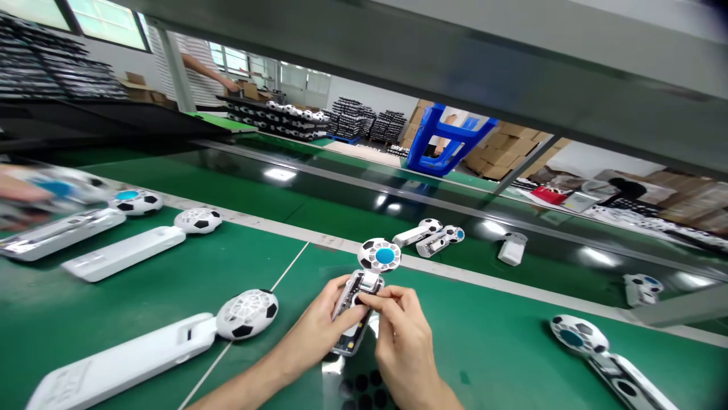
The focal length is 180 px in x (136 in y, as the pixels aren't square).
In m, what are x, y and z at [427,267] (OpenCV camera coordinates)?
(0.129, 0.196, 0.397)

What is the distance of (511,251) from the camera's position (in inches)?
19.60

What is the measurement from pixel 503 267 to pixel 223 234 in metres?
0.728

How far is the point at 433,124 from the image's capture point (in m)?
0.910

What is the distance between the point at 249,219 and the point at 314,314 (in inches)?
12.21

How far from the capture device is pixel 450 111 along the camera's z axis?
5.454 feet

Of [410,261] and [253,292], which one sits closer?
[253,292]

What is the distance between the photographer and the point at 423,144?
3.296 ft

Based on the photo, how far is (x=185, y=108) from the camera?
3.142 feet

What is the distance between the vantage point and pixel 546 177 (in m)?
6.164

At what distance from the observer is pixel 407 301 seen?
0.668 ft

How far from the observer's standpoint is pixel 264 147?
119.6cm

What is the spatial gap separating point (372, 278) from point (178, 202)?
47.2 centimetres

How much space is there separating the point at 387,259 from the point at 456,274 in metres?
0.258

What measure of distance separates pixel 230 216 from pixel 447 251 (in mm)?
558

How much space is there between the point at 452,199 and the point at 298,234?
40.70 inches

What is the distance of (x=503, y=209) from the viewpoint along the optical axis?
114.7 cm

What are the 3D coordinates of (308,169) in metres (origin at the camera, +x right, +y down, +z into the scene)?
(-0.252, -0.178, 0.732)

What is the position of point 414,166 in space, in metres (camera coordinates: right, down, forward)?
(0.276, -0.285, 1.081)
